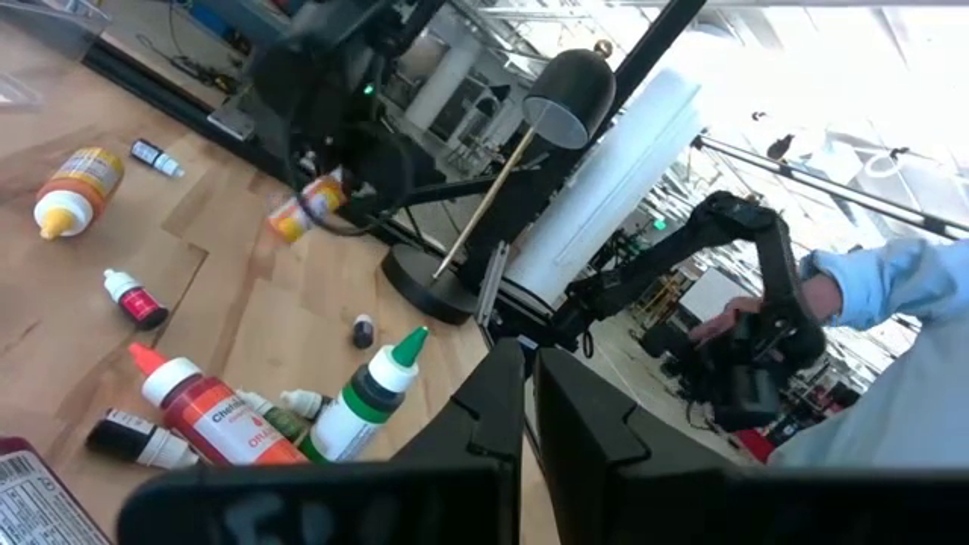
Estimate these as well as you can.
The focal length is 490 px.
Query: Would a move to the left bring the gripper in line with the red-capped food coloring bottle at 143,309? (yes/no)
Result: Yes
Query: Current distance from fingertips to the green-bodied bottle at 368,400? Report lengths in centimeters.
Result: 14.2 cm
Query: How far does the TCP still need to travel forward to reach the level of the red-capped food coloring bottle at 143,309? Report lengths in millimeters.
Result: 128 mm
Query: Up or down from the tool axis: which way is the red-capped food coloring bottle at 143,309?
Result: Down
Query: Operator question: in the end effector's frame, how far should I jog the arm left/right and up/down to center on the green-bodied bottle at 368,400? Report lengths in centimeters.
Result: 6.7 cm left, 7.6 cm down
